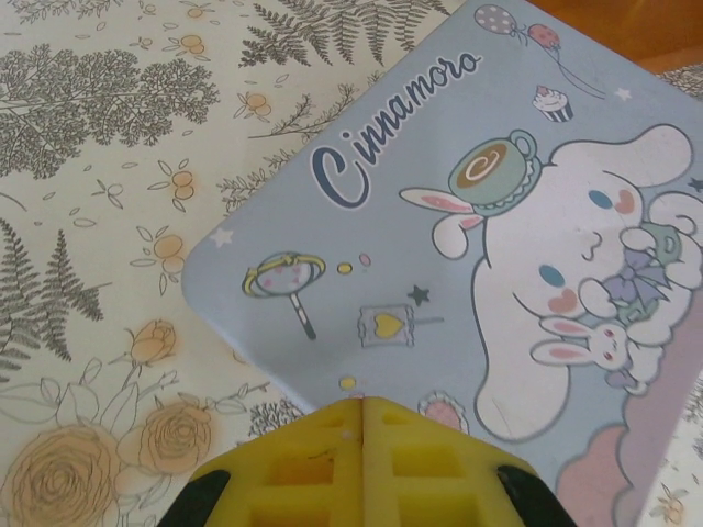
The spot at column 539, row 320 is at a depth of twelve centimetres.
The spot at column 46, row 397 is at a depth of seventeen centimetres.
The pale blue cartoon tin near column 472, row 242 is at a depth of twelve centimetres.
The spot at column 101, row 426 is at a depth of sixteen centimetres.
The spot at column 383, row 112 is at a depth of fourteen centimetres.
The spot at column 341, row 136 is at a depth of fourteen centimetres.
In this image, the depth of the spot at column 455, row 182 is roughly thirteen centimetres.
